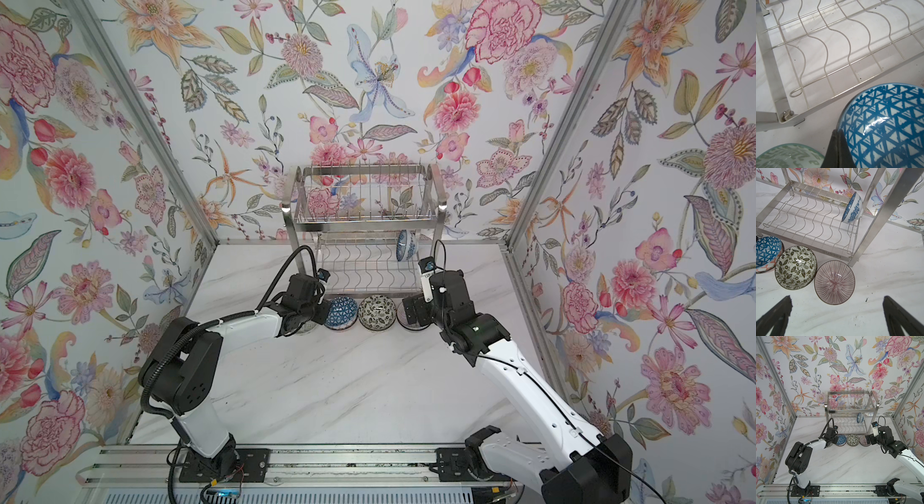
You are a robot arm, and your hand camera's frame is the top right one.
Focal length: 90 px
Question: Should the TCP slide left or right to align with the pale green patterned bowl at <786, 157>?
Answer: left

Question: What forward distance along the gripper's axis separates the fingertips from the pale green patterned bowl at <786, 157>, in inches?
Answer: 0.4

